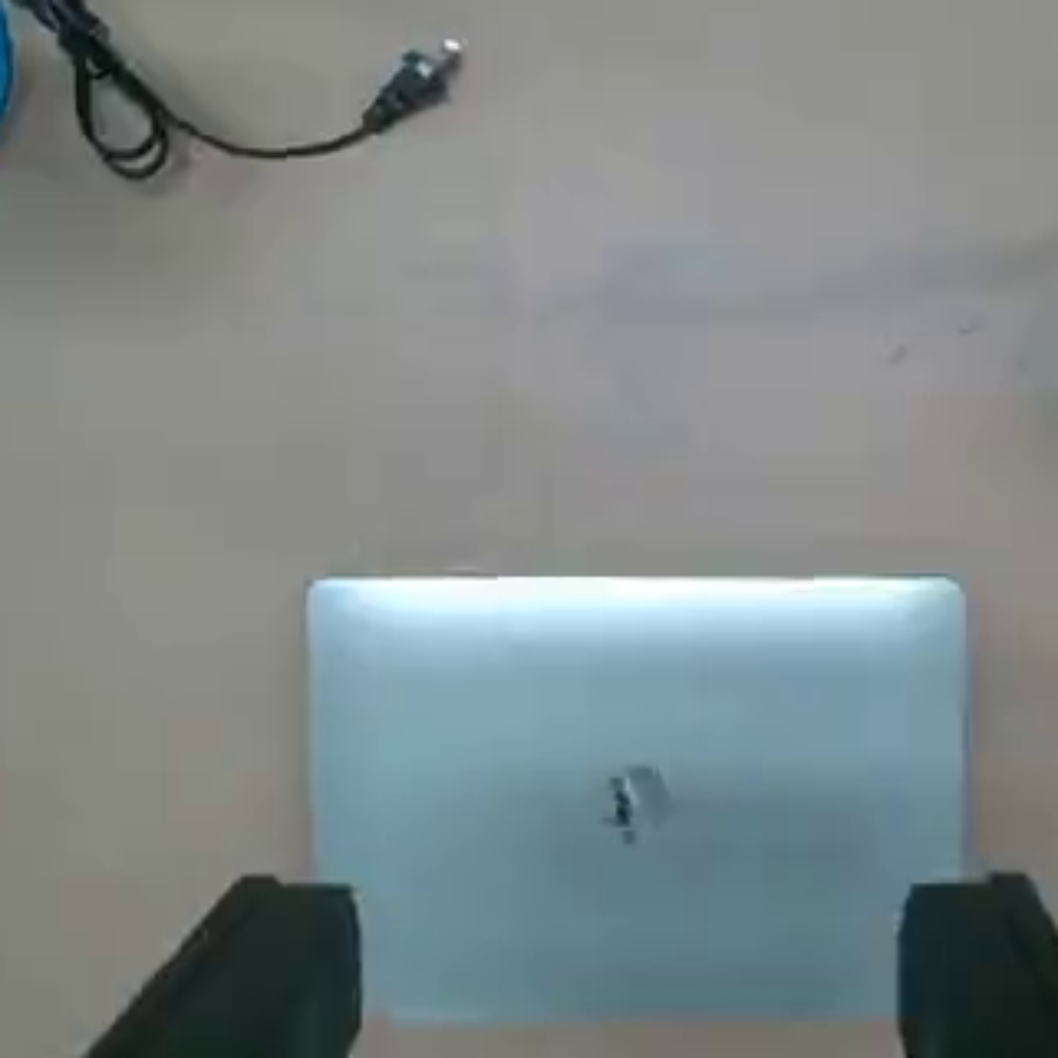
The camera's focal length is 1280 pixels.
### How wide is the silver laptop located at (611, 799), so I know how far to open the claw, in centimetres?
roughly 20.9 centimetres

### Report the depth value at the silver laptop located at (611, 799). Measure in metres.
0.597 metres or so.

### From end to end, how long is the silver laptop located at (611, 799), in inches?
I make the silver laptop located at (611, 799) about 12.0 inches.

